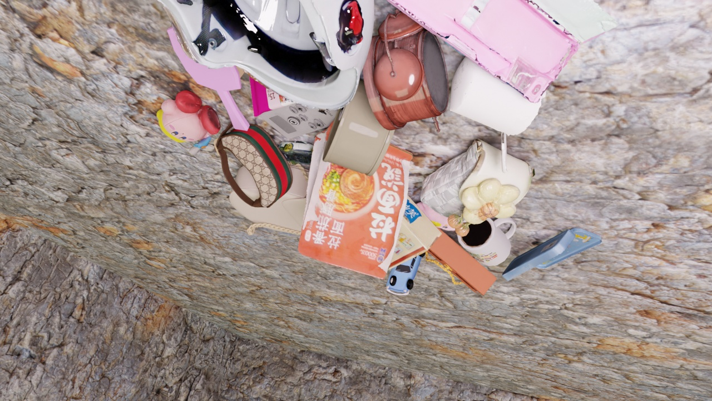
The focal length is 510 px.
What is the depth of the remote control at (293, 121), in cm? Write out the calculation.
Opposite edges: (257, 117), (337, 110)
True span across the view ≈ 13.3 cm
Span in the image = √((337 − 257)² + (117 − 110)²) = 80 px
Depth = focal length × true span / span in the image = 510 × 13.3 / 80 = 84.8 cm
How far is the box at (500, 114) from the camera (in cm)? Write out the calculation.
Opposite edges: (454, 74), (533, 120)
True span across the view ≈ 11.9 cm
Span in the image = √((533 − 454)² + (120 − 74)²) = 91 px
Depth = focal length × true span / span in the image = 510 × 11.9 / 91 = 66.7 cm
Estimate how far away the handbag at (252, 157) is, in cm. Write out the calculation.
Opposite edges: (226, 127), (278, 200)
True span across the view ≈ 16.6 cm
Span in the image = √((278 − 226)² + (200 − 127)²) = 90 px
Depth = focal length × true span / span in the image = 510 × 16.6 / 90 = 94.1 cm
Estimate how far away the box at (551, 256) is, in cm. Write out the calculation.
Opposite edges: (502, 275), (595, 234)
True span across the view ≈ 20.5 cm
Span in the image = √((595 − 502)² + (275 − 234)²) = 102 px
Depth = focal length × true span / span in the image = 510 × 20.5 / 102 = 102.5 cm
